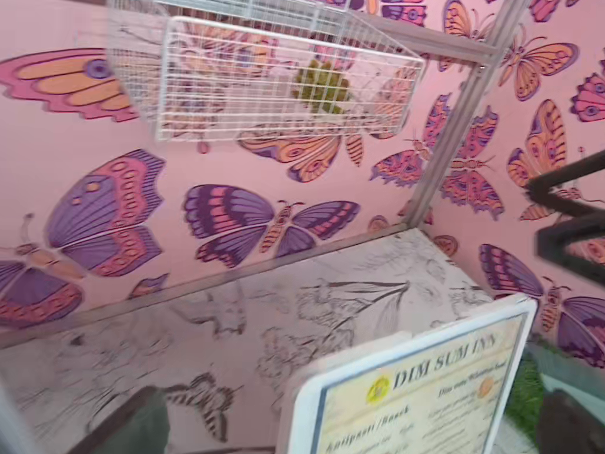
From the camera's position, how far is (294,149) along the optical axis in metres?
0.615

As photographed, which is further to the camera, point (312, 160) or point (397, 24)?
point (312, 160)

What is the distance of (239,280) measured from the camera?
26.64 inches

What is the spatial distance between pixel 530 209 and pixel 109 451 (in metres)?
0.808

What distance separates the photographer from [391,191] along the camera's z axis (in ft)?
2.725

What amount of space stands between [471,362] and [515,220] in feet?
1.900

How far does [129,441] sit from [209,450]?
1.438 ft

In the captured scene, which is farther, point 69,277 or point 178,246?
point 178,246

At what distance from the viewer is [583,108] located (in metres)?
0.617

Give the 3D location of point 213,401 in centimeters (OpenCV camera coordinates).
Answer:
(-10.2, 19.3, 51.6)

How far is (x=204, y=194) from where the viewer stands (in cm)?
57.1

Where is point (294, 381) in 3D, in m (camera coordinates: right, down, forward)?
(-0.002, 0.071, 0.208)

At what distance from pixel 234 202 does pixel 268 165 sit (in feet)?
0.238

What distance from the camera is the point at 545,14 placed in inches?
25.07

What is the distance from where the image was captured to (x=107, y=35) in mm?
392

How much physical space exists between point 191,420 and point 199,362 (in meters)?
0.070

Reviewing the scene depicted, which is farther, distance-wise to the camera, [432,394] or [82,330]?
[82,330]

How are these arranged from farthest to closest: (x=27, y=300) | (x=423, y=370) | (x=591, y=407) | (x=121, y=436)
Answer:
(x=591, y=407), (x=27, y=300), (x=423, y=370), (x=121, y=436)

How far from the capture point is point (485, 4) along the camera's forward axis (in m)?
0.653

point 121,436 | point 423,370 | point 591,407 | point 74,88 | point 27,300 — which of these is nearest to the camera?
point 121,436

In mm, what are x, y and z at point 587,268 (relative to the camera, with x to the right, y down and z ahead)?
(146, 20, 188)

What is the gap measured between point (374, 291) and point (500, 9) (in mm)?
555

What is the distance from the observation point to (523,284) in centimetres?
75.9
